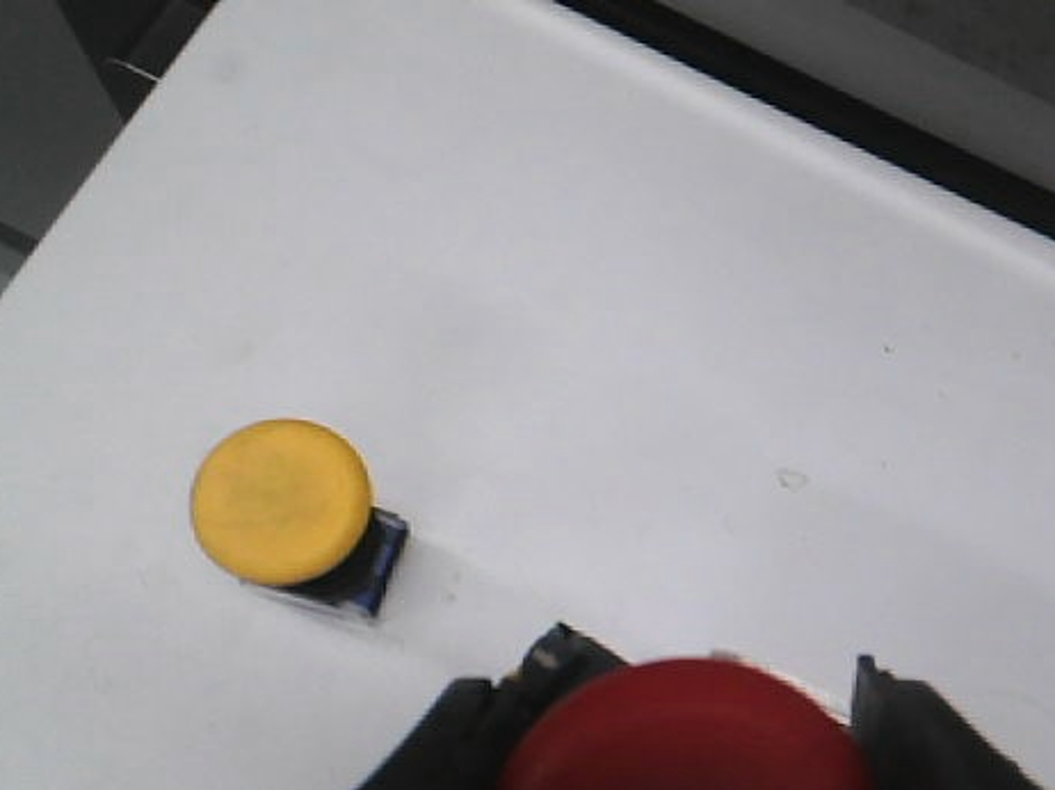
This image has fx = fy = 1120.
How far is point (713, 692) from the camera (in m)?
0.108
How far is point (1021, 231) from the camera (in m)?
0.378
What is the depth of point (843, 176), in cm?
37.4
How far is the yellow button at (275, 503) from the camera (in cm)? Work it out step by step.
Actual size ~ 3.7 cm
Edge pixels: (192, 503), (371, 503)
Size in the image = 371 - 192 = 179 px
Depth = focal length * actual size / size in the image = 1120 * 3.7 / 179 = 23.2 cm
